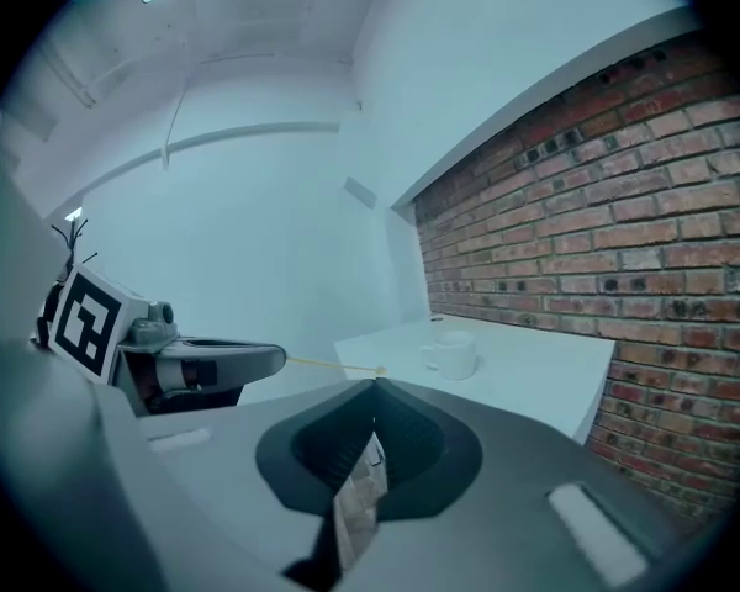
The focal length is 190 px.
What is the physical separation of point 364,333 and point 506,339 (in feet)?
2.426

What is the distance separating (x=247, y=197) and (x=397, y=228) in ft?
2.877

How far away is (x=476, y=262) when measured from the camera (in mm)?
686

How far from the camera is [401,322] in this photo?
3.384 ft

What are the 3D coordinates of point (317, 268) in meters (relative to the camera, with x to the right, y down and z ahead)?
(-0.286, -0.151, 0.991)

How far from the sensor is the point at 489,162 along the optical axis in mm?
510

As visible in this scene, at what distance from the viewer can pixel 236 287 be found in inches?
34.25

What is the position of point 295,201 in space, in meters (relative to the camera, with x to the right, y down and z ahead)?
(-0.427, -0.533, 0.955)

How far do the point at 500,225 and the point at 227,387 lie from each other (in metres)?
0.784

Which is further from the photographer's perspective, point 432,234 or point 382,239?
point 382,239

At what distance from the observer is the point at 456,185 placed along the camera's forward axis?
683mm

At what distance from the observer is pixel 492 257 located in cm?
60.9

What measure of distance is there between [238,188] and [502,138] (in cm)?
127.4

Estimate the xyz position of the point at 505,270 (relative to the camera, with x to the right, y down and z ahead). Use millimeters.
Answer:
(481, -90, 571)

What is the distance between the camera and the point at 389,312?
1.107m

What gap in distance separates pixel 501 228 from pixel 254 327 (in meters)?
1.199

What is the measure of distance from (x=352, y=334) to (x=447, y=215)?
0.799m

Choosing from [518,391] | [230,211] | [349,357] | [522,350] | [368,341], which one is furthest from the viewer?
[230,211]

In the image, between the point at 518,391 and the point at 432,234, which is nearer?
the point at 518,391

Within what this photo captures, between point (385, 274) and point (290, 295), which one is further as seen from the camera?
point (385, 274)

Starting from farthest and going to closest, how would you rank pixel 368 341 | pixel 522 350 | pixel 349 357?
1. pixel 368 341
2. pixel 349 357
3. pixel 522 350

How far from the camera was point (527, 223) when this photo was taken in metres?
0.453

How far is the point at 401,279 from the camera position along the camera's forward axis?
3.361 ft
